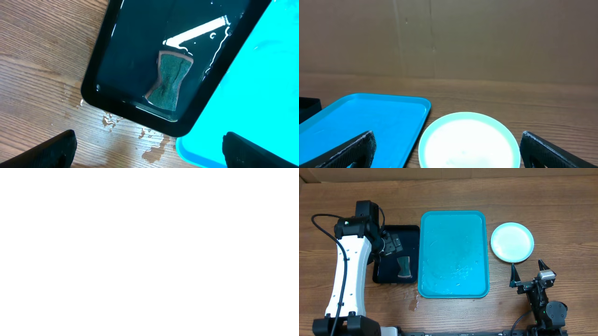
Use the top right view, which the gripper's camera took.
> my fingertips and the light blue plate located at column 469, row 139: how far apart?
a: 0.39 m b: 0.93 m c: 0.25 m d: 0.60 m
c
